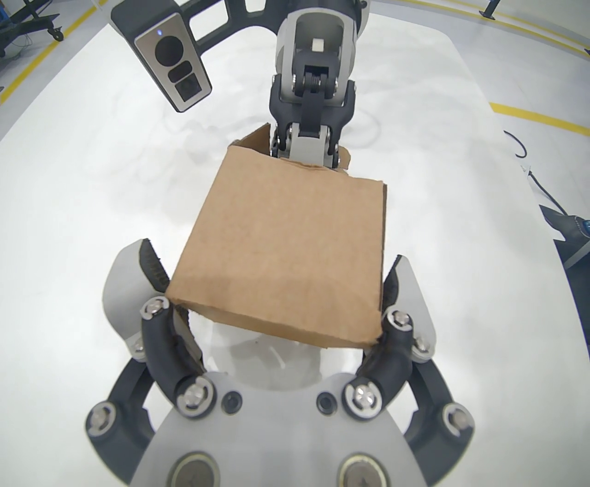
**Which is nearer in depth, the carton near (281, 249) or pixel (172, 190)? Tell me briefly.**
Looks like the carton near (281, 249).

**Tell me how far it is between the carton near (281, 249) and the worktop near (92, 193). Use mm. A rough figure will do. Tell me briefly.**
Around 201 mm.

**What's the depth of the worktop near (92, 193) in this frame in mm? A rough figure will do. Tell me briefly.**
Maybe 189 mm.

